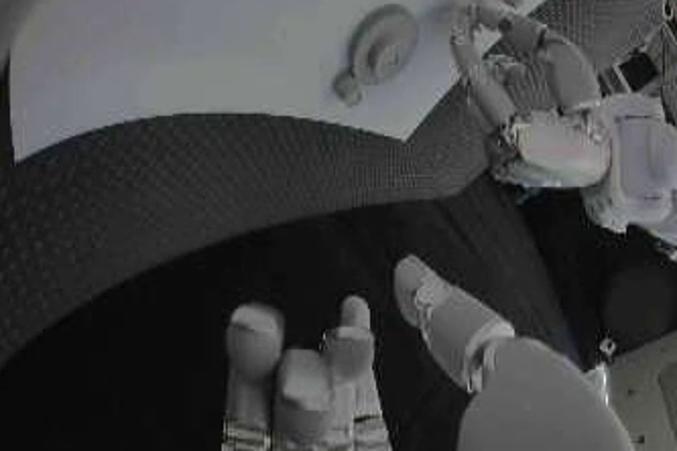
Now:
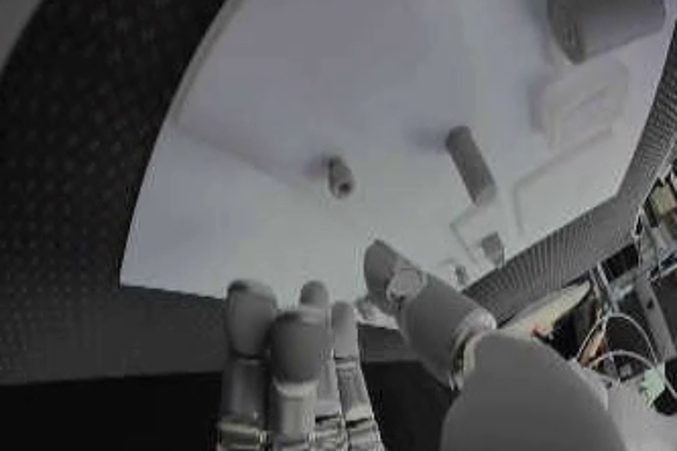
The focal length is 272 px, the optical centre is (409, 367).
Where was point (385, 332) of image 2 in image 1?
[385, 140]
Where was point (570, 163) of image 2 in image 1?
out of view
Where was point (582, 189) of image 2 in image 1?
out of view
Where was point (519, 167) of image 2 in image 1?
out of view
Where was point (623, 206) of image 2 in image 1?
out of view
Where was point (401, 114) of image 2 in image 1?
out of view
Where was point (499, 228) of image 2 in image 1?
out of view
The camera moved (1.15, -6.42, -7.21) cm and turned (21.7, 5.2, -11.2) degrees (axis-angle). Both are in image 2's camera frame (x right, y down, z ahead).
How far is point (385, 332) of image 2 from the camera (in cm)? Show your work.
Same point in image 1: (385, 140)
Lens distortion: too large to triangulate
Depth ≈ 44.1 cm
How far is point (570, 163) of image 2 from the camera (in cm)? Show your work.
Same point in image 1: out of view, so can't triangulate
Depth ≈ 20.8 cm
